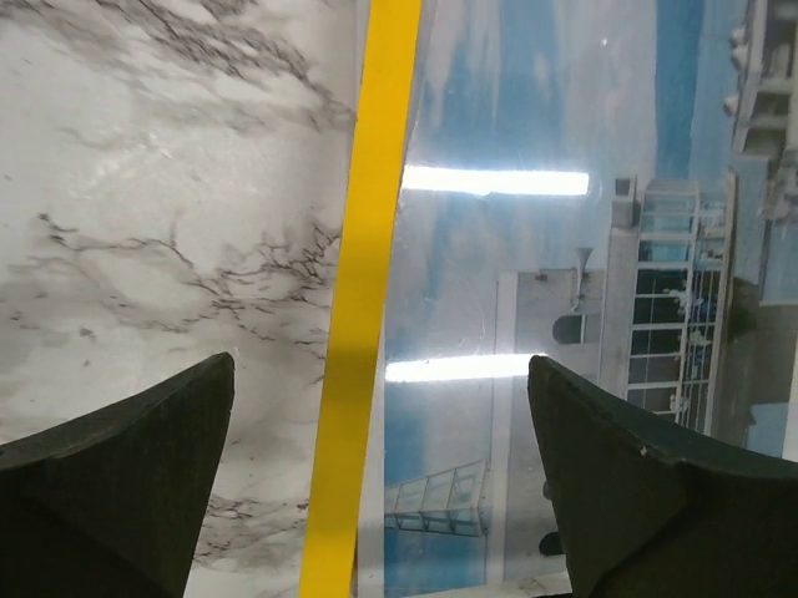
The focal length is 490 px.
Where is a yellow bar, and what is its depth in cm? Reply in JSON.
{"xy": [378, 150], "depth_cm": 16.7}
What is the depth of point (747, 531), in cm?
5.6
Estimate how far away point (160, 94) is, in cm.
21.5
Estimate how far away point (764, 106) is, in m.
0.279
